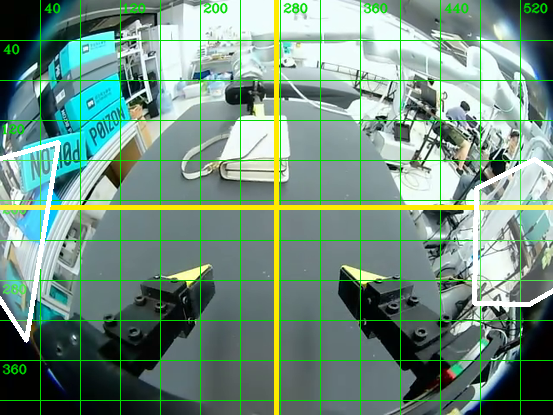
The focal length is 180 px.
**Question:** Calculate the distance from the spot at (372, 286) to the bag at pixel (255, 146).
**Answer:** Estimated: 32.2 centimeters.

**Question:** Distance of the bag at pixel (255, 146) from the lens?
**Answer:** The depth is 34.0 centimeters.

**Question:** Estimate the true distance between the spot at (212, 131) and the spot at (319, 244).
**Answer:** 44.6 centimeters or so.

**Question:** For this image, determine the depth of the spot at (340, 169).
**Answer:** Approximately 40.1 centimeters.

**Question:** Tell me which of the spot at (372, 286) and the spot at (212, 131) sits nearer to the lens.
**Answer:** the spot at (372, 286)

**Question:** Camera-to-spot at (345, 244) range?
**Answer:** Looks like 27.6 centimeters.

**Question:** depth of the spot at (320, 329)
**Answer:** The spot at (320, 329) sits about 19.2 centimeters away.

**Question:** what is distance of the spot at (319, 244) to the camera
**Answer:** I'd say 27.6 centimeters.

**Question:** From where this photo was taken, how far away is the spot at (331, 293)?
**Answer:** The depth is 22.5 centimeters.

